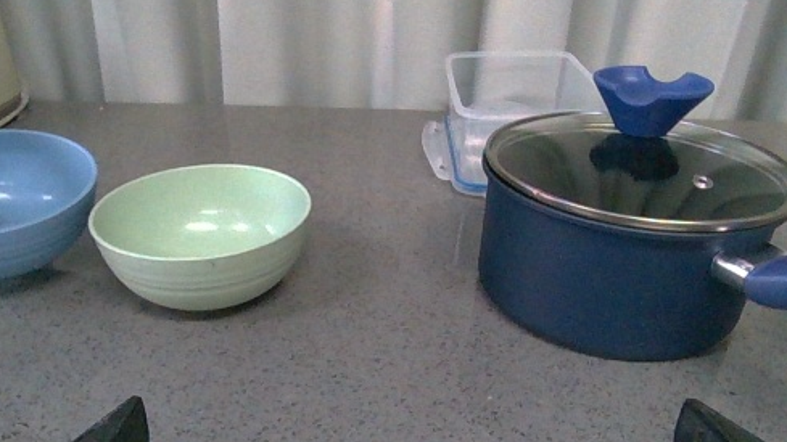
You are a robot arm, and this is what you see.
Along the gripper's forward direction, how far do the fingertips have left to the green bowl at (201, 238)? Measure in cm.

approx. 32.5 cm

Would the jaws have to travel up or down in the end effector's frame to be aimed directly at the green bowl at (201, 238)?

down

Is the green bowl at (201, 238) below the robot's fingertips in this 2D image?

no

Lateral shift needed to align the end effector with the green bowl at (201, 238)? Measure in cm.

left: 11.0 cm

